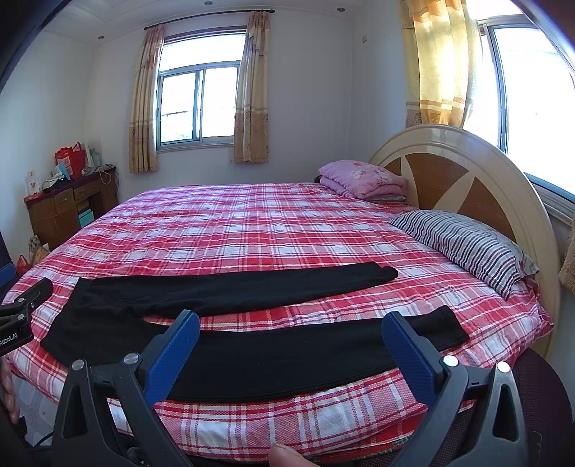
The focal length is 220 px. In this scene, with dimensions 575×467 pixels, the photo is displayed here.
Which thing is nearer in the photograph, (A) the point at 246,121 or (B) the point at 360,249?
(B) the point at 360,249

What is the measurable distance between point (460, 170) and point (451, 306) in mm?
862

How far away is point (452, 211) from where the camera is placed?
91.0cm

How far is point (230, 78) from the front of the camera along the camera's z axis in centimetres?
191.7

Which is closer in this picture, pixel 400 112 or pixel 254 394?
pixel 254 394

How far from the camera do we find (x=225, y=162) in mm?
2292

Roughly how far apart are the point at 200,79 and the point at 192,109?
1.307 ft

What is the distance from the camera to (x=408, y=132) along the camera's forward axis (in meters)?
1.21

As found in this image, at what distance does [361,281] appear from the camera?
452mm

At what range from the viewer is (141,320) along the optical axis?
0.33 metres

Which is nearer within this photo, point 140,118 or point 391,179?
point 391,179

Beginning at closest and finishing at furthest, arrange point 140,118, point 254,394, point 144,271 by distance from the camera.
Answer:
point 254,394 < point 144,271 < point 140,118

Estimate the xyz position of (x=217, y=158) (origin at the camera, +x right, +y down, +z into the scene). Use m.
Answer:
(-0.799, -1.003, 2.264)

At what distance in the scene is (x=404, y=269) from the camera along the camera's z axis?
51.0 cm

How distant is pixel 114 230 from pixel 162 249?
0.32 meters

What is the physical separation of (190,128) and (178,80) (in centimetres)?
68.8

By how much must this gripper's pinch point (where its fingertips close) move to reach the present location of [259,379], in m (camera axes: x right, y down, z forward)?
(-0.041, 0.139, 0.128)

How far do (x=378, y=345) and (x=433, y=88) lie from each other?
1.51 metres

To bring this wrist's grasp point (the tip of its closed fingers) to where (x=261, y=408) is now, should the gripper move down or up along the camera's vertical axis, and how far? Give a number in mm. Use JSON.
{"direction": "down", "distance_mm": 162}

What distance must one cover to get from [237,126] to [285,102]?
0.59 metres

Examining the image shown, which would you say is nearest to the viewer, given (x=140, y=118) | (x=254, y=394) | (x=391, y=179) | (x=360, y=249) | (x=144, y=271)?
(x=254, y=394)

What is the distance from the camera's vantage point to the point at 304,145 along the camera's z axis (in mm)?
2271

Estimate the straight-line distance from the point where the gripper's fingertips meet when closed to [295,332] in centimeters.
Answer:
22.4

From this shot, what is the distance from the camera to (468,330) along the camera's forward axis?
0.29m

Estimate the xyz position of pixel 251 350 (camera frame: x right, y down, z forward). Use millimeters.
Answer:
(-56, 151, 300)

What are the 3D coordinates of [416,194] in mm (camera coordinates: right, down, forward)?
(814, -344, 1219)

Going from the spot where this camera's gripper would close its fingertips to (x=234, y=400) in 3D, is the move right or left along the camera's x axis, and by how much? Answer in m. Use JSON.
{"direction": "left", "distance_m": 0.070}
